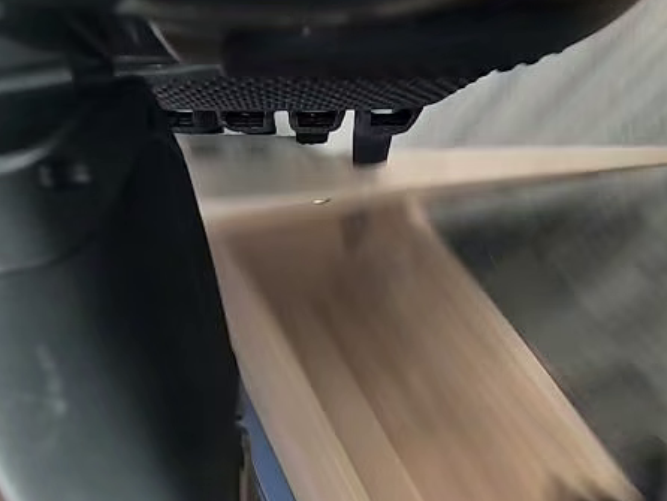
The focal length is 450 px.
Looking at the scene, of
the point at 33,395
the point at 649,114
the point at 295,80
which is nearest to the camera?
the point at 33,395

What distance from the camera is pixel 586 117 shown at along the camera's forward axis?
2.247 ft

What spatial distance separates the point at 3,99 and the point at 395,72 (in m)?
0.052

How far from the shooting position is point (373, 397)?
1.899 ft

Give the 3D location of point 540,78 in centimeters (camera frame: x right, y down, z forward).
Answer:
(31.3, -26.4, 72.1)

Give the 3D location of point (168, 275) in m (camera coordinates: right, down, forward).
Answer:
(-0.021, 0.003, 0.055)

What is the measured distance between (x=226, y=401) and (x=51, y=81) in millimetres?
49

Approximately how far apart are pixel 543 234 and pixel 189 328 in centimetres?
77.1

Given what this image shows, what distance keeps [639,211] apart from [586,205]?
6.4 cm

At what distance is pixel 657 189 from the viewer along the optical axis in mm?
642

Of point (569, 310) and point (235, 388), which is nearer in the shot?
point (235, 388)

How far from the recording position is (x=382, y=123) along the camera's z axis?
128 millimetres

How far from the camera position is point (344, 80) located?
72 millimetres

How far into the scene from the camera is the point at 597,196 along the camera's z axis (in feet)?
2.265

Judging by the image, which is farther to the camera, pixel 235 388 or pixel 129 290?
pixel 235 388

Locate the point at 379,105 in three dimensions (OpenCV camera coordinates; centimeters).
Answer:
(0.8, -2.7, 8.5)

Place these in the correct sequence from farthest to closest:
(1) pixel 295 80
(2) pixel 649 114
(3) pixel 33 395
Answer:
1. (2) pixel 649 114
2. (1) pixel 295 80
3. (3) pixel 33 395

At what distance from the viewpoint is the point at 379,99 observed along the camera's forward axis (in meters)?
0.082

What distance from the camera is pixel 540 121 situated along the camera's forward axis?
72.8cm

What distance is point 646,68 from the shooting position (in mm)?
629

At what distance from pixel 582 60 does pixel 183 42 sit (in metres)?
0.766

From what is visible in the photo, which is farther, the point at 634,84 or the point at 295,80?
the point at 634,84
